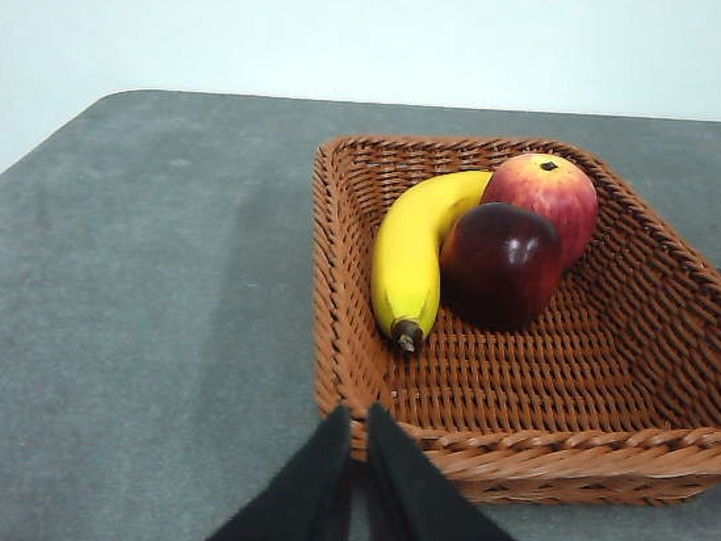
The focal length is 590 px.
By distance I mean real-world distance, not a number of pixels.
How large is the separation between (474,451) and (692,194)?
0.442 metres

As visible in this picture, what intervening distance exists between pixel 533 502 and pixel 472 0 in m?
0.568

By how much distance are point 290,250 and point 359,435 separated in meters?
0.237

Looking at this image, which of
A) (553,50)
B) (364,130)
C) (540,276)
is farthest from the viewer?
(553,50)

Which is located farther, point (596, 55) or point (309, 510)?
point (596, 55)

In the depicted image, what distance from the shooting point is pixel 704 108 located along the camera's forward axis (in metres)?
0.719

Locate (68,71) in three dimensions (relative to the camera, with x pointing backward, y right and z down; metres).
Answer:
(-0.683, -0.331, -0.226)

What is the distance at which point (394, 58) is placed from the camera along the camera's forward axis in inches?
27.08

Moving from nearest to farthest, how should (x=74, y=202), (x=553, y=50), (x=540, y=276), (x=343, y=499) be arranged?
(x=343, y=499), (x=540, y=276), (x=74, y=202), (x=553, y=50)

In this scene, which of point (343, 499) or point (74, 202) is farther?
point (74, 202)

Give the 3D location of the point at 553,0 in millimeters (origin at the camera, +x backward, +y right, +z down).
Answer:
(-655, 209, -293)

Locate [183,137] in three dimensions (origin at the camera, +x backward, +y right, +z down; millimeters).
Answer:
(-583, -172, -130)

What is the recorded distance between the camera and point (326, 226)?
310 mm

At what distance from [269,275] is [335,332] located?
6.13 inches

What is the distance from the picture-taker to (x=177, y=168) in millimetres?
516

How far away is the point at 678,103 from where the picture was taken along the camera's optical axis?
71.6 cm

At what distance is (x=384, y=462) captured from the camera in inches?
3.77

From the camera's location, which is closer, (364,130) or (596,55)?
(364,130)

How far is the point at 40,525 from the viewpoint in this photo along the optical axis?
225 millimetres

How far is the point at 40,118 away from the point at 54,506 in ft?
1.985

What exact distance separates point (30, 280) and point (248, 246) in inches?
5.27

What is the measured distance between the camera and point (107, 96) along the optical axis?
681 millimetres

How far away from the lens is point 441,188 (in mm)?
384
